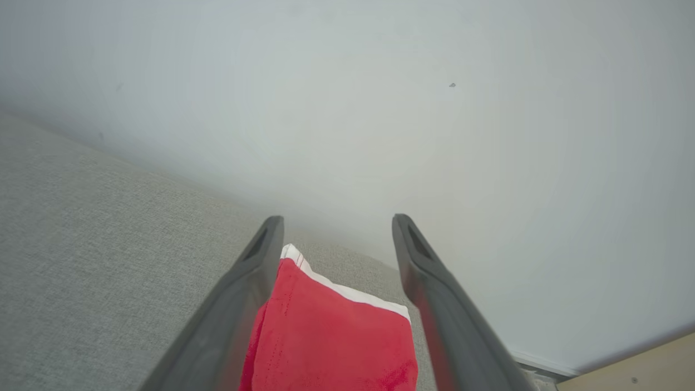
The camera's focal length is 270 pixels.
Estimate the true distance between pixel (69,187) and pixel (559,34). Tell me briefly.

About 513 millimeters, straight-line.

Who's closer to the camera, pixel (559,34) or pixel (271,263)? Tell me briefly.

I'd say pixel (271,263).

Distance from camera: which is greater, pixel (83,215) or pixel (92,34)? Tell me briefly.

Pixel (92,34).

For my depth test, please say which of pixel (604,85) and pixel (69,187) is the farther object. Tell me briefly.

My answer is pixel (604,85).

Work out how far pixel (111,30) is from the camera's viewpoint. Tell me briefly.

Somewhere near 317 millimeters.

What's the as-the-crow-flies distance from pixel (111,30) to pixel (604,85)? Tell me briefly.

Somewhere around 593 millimeters.

